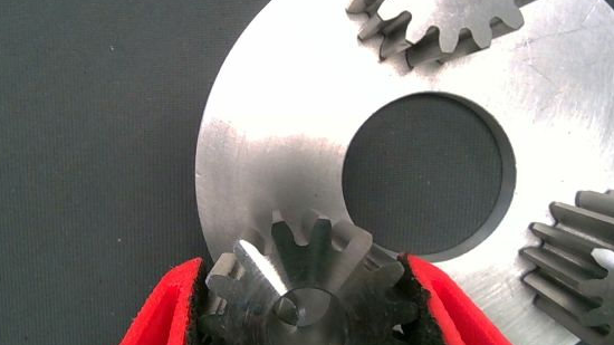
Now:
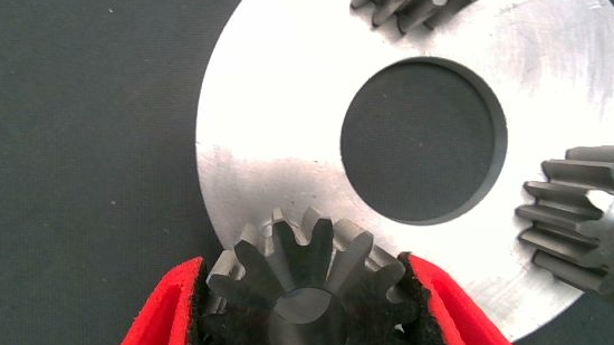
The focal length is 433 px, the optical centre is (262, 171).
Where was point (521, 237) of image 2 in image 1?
[523, 279]
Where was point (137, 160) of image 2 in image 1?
[139, 185]
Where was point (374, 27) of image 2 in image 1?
[382, 59]
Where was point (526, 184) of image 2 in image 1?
[532, 226]
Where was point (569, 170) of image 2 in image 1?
[577, 217]
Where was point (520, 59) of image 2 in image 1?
[534, 97]
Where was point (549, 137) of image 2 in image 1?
[559, 178]
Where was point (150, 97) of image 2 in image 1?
[152, 123]
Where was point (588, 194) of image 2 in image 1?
[593, 252]
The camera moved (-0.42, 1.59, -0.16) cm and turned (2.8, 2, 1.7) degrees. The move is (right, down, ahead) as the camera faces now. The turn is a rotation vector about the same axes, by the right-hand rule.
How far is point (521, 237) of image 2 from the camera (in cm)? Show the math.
Match in image 1: (523, 279)
Lens distortion: small
With the camera's turn undone = (523, 279) rotated by (-2.8, -2, -1.7) degrees = (509, 292)
Parallax in y = 292 - 237 = 55 px
Pixels from centre = 292 - 171 = 121 px
Depth = (focal length * move down - pixels from centre * move ahead) / parallax = (433 * 1.59 - 121 * (-0.16)) / 55 = (688.47 - (-19.36)) / 55 = 707.83 / 55 = 12.9 cm
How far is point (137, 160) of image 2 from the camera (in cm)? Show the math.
Match in image 1: (139, 185)
Lens distortion: small
With the camera's turn undone = (139, 185) rotated by (-2.8, -2, -1.7) degrees = (123, 210)
Parallax in y = 210 - 160 = 50 px
Pixels from centre = 210 - 171 = 39 px
Depth = (focal length * move down - pixels from centre * move ahead) / parallax = (433 * 1.59 - 39 * (-0.16)) / 50 = (688.47 - (-6.24)) / 50 = 694.71 / 50 = 13.9 cm
